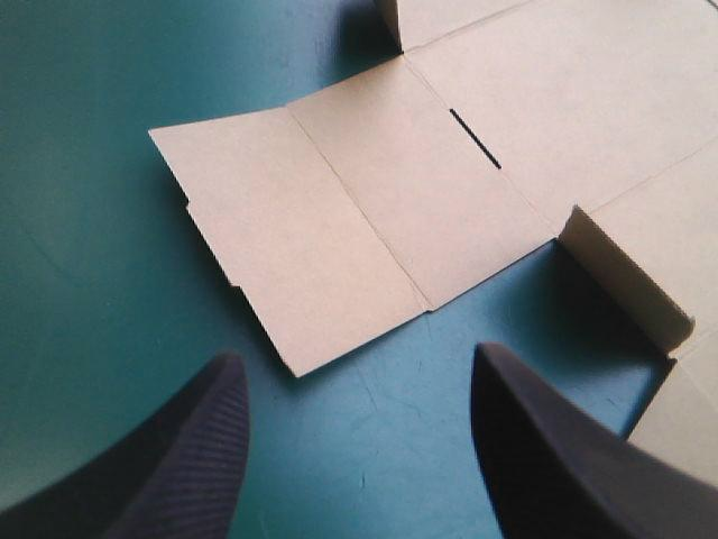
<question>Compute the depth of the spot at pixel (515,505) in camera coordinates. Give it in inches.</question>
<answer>3.7in.</answer>
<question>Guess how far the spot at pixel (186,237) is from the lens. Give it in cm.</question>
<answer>34.5cm.</answer>
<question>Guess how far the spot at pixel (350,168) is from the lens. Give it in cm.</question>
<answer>37.5cm.</answer>
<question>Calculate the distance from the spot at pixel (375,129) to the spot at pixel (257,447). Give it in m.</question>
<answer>0.221m.</answer>
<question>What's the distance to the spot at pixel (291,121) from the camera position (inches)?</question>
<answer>15.2in.</answer>
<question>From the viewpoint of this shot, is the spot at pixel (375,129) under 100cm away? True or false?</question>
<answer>True.</answer>
